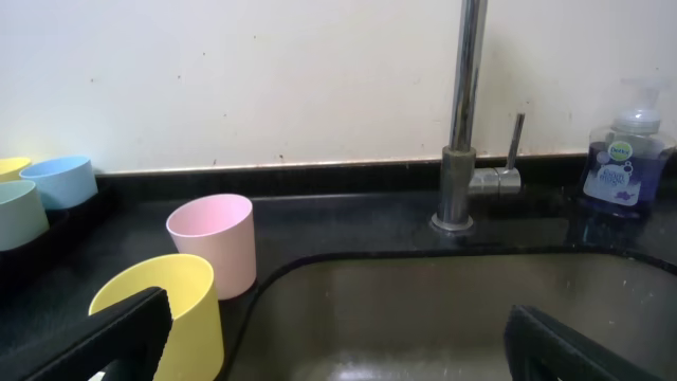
Q1. Let me know the depth of pixel [581, 131]. Tell me briefly.
A1. Depth: 0.492 m.

Q2. Pixel [202, 209] vs pixel [120, 315]: is the first one nearer the camera?
A2. nope

Q3. Find the distance between pixel [166, 157] and the camera. Tell me briefly.
A3. Approximately 0.539 m.

Q4. Depth of pixel [291, 308] from the viewer? Tell me briefly.
A4. Approximately 0.400 m.

Q5. What's the depth to pixel [93, 21]? Answer in a sentence.
A5. I'd say 0.454 m.

